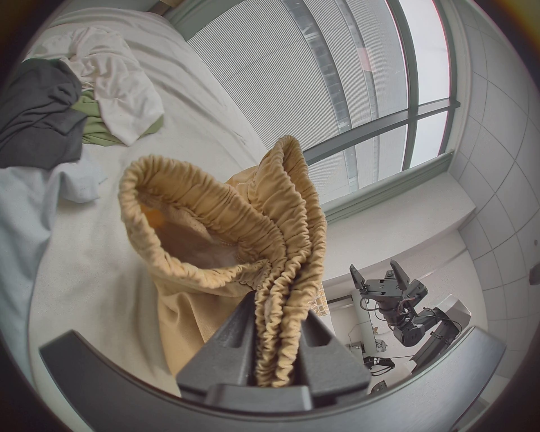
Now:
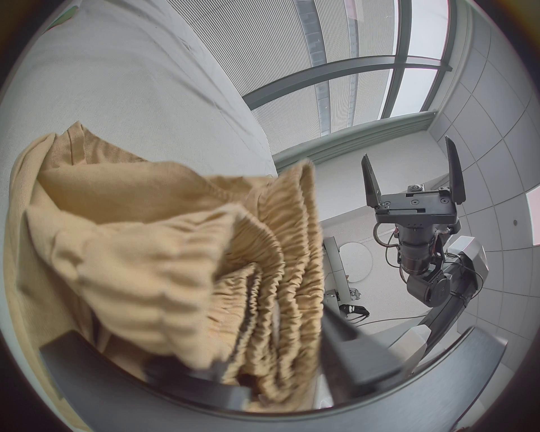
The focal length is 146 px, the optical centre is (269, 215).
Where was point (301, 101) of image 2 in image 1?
[331, 165]
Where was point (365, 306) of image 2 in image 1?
[391, 358]
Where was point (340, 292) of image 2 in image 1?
[365, 344]
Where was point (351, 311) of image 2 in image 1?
[376, 363]
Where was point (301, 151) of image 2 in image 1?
[333, 207]
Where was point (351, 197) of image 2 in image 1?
[379, 249]
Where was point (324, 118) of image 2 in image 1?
[352, 178]
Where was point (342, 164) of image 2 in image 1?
[370, 217]
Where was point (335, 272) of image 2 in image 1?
[361, 323]
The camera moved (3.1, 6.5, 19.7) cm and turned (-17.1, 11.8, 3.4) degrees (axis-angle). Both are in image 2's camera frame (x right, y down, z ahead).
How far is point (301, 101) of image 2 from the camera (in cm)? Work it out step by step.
In image 1: (331, 165)
Lens distortion: too large to triangulate
Estimated depth: about 108.5 cm
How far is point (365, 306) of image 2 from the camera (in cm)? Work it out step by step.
In image 1: (391, 358)
Lens distortion: too large to triangulate
Estimated depth: about 174.7 cm
